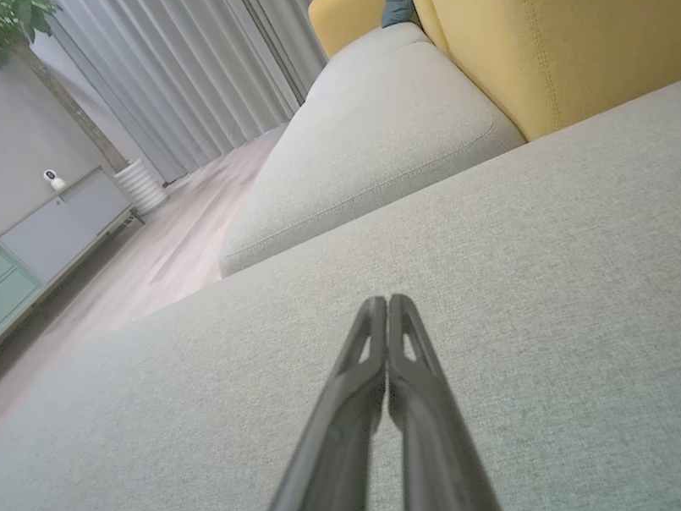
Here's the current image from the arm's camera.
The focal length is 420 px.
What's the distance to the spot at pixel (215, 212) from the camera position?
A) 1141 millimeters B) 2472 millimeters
B)
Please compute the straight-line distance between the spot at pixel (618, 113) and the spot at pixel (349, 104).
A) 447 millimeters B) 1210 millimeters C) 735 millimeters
C)
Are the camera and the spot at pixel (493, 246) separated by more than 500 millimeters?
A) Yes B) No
B)
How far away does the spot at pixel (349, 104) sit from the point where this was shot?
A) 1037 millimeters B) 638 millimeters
A)
